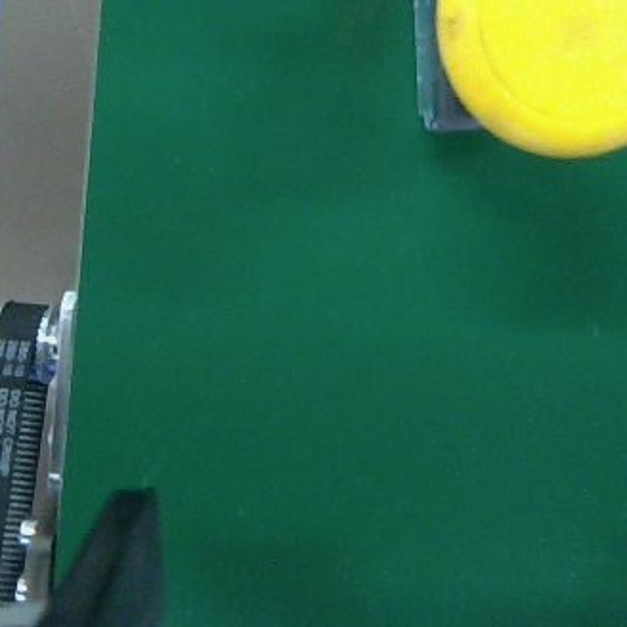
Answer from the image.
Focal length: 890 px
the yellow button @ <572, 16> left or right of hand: right
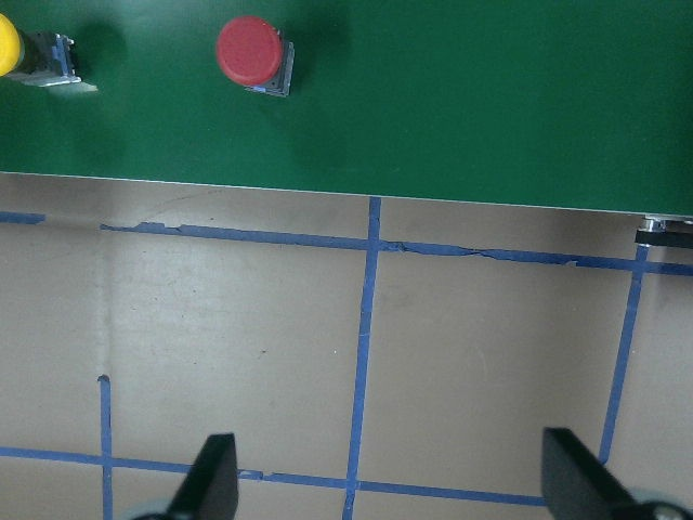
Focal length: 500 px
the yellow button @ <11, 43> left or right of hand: left
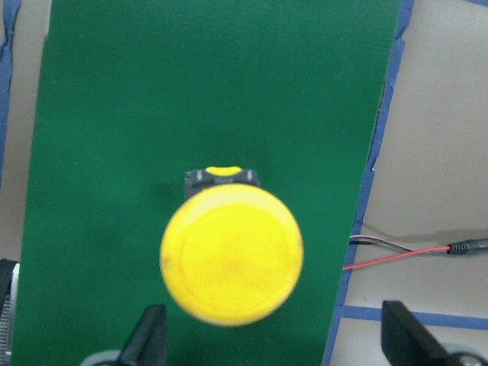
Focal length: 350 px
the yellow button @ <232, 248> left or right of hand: left
